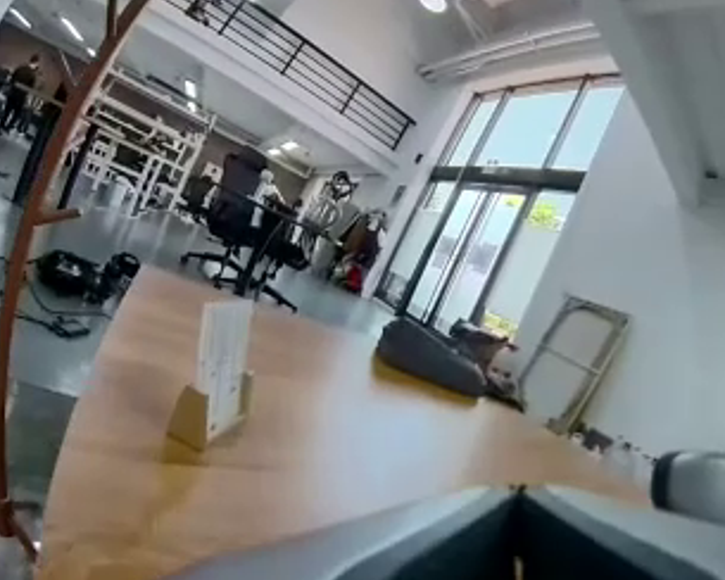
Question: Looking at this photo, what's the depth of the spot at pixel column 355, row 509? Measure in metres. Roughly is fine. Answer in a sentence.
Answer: The spot at pixel column 355, row 509 appears at a camera distance of 0.35 m.

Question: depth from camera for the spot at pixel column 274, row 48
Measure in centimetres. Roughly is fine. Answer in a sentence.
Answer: The z-distance from the camera to the spot at pixel column 274, row 48 is 591 cm.

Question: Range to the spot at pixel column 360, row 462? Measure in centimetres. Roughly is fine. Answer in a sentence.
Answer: The camera is separated from the spot at pixel column 360, row 462 by 45 cm.

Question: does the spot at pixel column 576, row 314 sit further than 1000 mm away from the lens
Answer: yes

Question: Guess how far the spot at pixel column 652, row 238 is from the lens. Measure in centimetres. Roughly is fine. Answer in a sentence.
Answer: In camera coordinates, the spot at pixel column 652, row 238 has a depth of 247 cm.

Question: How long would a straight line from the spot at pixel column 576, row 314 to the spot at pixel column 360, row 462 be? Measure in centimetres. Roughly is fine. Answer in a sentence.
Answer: The segment joining the spot at pixel column 576, row 314 and the spot at pixel column 360, row 462 has a length of 311 cm.

